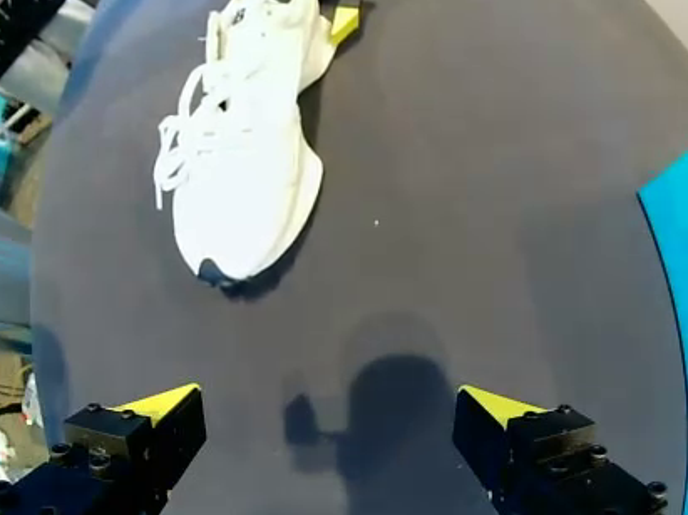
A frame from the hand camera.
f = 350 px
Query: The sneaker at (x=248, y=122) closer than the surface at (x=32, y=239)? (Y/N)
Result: Y
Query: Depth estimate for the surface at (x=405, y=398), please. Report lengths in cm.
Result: 22.4
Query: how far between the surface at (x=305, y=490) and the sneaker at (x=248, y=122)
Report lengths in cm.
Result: 26.4
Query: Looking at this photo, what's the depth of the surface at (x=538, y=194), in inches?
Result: 9.7
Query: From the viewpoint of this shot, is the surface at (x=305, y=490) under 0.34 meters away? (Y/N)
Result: Y
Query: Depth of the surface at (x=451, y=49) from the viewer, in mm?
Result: 293
